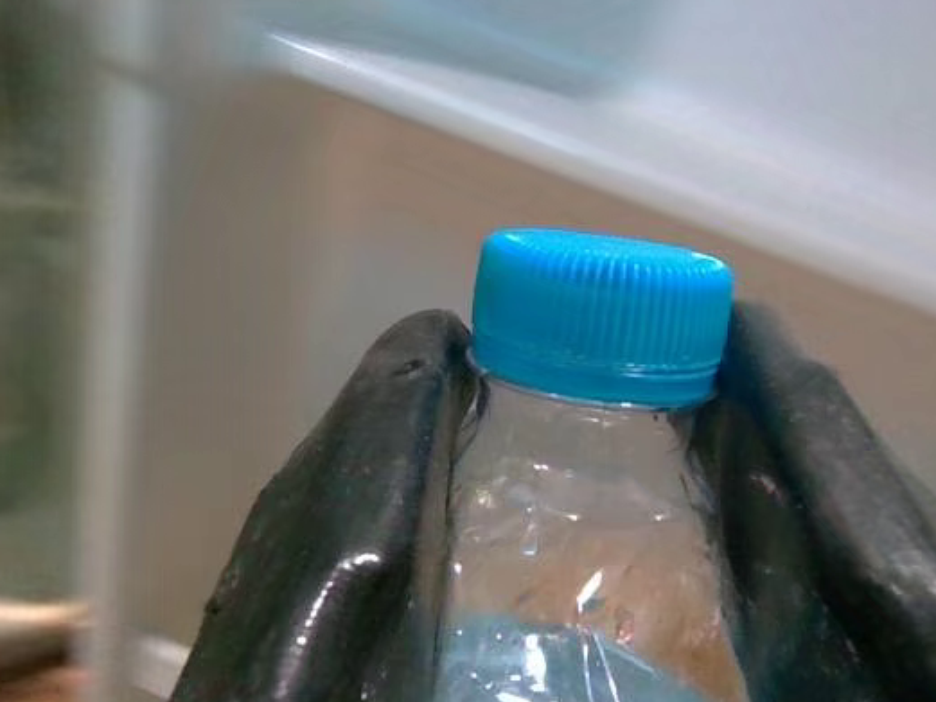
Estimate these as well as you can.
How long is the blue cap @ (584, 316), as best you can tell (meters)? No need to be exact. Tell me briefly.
The physical length of the blue cap @ (584, 316) comes to roughly 0.03 m.
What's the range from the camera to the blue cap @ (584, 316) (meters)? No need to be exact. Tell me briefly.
The z-distance from the camera to the blue cap @ (584, 316) is 0.08 m.
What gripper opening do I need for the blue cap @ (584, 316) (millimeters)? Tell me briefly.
Side to side, the width of the blue cap @ (584, 316) is about 18 mm.
